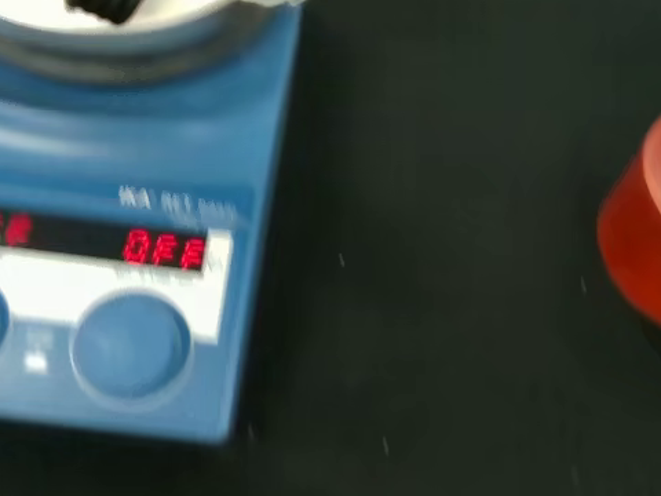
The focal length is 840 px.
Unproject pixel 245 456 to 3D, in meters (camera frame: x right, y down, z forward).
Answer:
(-0.031, 0.078, 0.312)

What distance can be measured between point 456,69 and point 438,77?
1.2cm

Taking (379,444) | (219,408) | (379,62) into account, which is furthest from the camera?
(379,62)

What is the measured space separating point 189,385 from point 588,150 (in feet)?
0.745

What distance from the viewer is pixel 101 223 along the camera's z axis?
0.305m

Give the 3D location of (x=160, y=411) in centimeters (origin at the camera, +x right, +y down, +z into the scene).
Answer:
(-5.9, 5.6, 28.9)

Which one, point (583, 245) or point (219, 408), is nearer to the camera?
point (219, 408)

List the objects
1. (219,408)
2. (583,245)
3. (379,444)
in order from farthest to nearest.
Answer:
(583,245) → (379,444) → (219,408)

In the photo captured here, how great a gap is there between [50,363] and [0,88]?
0.108 m

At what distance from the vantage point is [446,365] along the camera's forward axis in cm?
33.9

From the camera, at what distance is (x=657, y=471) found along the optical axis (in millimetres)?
325

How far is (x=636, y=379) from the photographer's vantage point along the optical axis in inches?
13.56

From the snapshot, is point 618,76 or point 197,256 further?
point 618,76

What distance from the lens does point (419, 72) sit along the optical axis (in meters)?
0.422

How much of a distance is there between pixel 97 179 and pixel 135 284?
4.3 centimetres

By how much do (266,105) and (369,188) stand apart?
0.072m

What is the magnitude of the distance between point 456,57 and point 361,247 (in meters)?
0.127

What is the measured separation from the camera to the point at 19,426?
0.309 m

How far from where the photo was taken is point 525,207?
38.4 centimetres

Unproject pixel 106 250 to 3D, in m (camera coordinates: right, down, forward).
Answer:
(-0.080, 0.001, 0.302)

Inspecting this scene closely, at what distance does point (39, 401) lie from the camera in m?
0.288

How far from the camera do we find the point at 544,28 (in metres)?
0.446

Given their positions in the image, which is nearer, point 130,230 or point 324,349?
point 130,230
